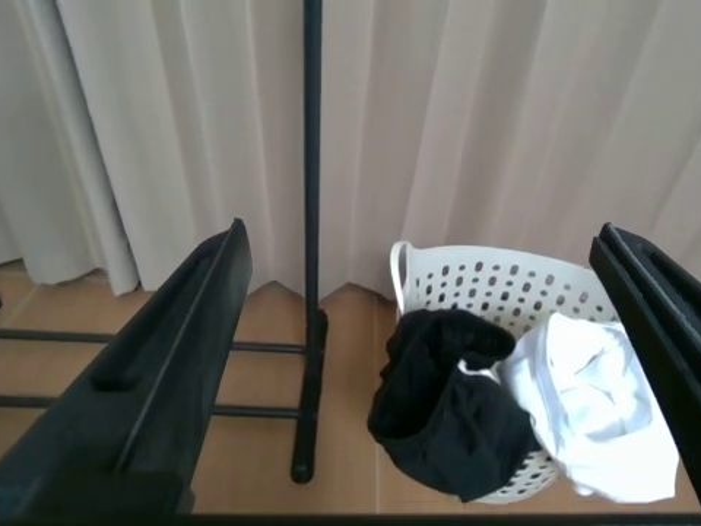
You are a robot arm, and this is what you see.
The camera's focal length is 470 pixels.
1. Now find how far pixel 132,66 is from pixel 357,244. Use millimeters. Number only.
578
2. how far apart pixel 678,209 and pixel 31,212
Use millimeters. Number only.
1393
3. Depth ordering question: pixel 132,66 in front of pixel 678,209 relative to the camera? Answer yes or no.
yes
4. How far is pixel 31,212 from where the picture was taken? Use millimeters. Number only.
1043
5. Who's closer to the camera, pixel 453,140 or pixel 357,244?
pixel 453,140
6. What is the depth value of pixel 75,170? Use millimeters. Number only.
973
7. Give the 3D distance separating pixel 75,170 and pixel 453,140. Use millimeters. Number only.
745
